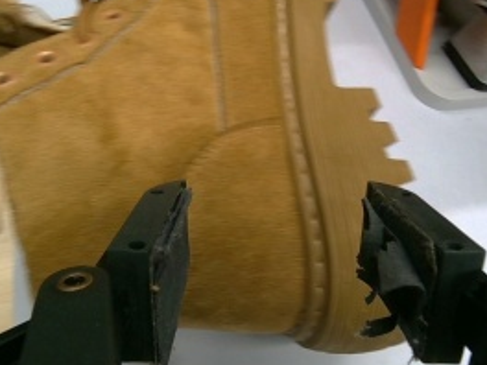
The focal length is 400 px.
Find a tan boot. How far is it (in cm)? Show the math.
Pixel: (181, 89)
Edge pixels: (0, 162), (399, 162)
Span in pixels = 399 − 0 = 399 px
Physical span ≈ 12.8 cm
Depth = focal length × physical span / span in pixels = 400 × 12.8 / 399 = 12.8 cm
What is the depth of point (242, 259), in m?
0.125
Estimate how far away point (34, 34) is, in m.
0.146
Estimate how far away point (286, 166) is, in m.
0.145
